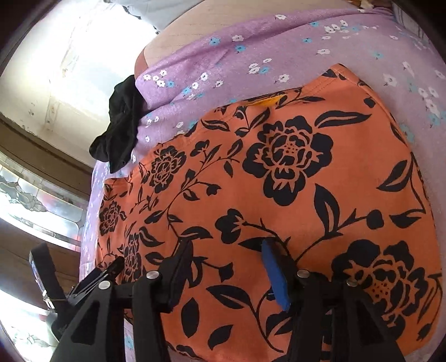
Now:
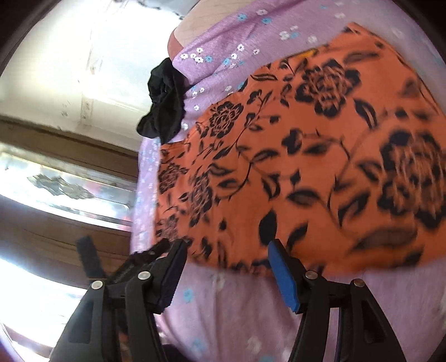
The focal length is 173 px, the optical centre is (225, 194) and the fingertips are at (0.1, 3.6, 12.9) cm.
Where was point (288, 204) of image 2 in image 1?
[213, 299]
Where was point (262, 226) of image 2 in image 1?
[185, 315]
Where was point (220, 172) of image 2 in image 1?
[148, 241]
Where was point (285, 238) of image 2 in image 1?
[206, 336]
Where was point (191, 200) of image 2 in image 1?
[125, 257]
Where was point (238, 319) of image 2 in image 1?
out of view
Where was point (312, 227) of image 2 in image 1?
[236, 332]
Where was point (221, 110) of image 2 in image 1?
[164, 155]
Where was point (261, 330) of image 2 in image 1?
out of view
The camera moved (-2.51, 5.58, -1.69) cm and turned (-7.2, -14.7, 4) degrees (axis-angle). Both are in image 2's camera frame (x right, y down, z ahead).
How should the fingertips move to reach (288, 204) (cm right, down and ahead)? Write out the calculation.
Match in image 1: (213, 299)
Lens distortion: too large to triangulate
Depth ≈ 13.0 cm
Right of the camera ≈ 5.0 cm
Down from the camera ≈ 0.8 cm
From the fingertips = (right, down, depth) - fingertips = (5.0, 0.8, 13.0) - (0.1, 3.6, 12.9) = (4.9, -2.8, 0.1) cm
Is that point where the fingertips would close? no
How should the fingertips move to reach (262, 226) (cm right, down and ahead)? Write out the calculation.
Match in image 1: (185, 315)
Lens distortion: too large to triangulate
Depth ≈ 13.9 cm
Right of the camera ≈ 3.1 cm
Down from the camera ≈ 2.7 cm
From the fingertips = (right, down, depth) - fingertips = (3.1, 2.7, 13.9) - (0.1, 3.6, 12.9) = (3.0, -0.9, 1.0) cm
Is that point where the fingertips would close? maybe
